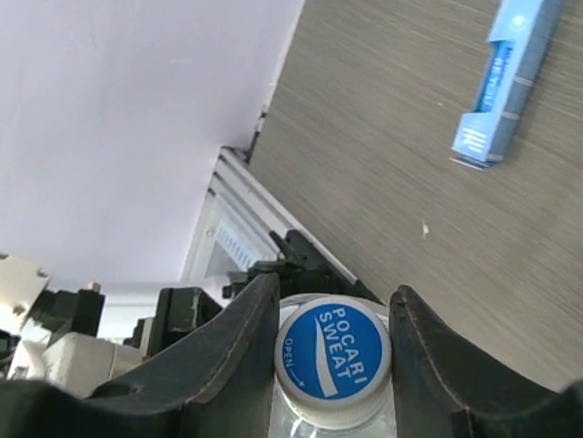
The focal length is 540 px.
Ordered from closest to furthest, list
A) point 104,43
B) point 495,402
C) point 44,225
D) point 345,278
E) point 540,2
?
point 495,402 → point 540,2 → point 345,278 → point 104,43 → point 44,225

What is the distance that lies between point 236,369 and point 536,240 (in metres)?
0.419

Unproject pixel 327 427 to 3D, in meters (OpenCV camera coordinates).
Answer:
(0.008, 0.048, 0.124)

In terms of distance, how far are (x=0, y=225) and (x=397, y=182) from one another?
1.716 ft

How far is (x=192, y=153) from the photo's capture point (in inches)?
32.64

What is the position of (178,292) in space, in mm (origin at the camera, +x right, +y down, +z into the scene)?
(-47, 31, 233)

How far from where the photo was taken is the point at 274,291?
13.5 cm

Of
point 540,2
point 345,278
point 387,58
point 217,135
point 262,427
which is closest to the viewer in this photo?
point 262,427

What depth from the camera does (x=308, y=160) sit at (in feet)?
2.256

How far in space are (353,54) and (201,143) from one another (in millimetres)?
300

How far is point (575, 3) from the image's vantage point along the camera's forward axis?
16.53 inches

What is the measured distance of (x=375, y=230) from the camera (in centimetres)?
59.6

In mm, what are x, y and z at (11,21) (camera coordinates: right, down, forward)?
(-303, -215, 617)

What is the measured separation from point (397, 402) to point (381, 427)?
0.026 meters

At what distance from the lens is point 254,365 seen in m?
0.105

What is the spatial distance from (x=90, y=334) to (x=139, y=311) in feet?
2.365

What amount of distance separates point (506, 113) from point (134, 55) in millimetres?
474

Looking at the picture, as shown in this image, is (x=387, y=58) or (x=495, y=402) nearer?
(x=495, y=402)

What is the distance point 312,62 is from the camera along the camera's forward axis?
2.235ft

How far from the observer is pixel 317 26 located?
2.212ft

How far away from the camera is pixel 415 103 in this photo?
55.2 cm

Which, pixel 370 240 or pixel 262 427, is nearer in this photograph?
pixel 262 427

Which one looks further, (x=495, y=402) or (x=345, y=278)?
(x=345, y=278)
